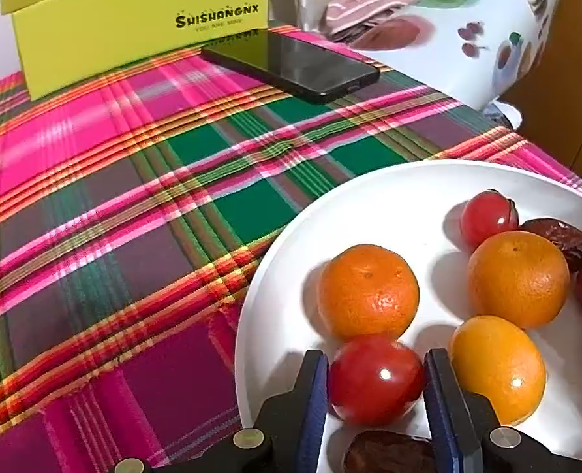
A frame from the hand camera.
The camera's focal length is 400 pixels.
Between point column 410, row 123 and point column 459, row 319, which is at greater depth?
point column 410, row 123
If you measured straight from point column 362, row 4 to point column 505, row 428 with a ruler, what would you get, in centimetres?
66.0
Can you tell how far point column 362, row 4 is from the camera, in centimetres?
57.5
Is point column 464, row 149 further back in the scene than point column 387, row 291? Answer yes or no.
yes
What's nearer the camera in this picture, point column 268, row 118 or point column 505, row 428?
point column 505, row 428
